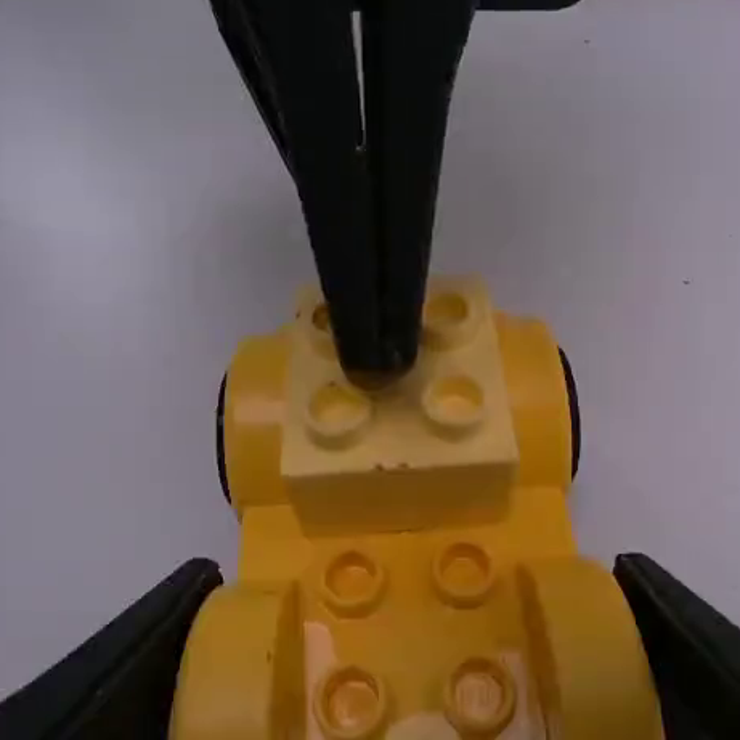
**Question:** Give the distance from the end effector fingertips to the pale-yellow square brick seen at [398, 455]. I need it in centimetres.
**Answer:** 2

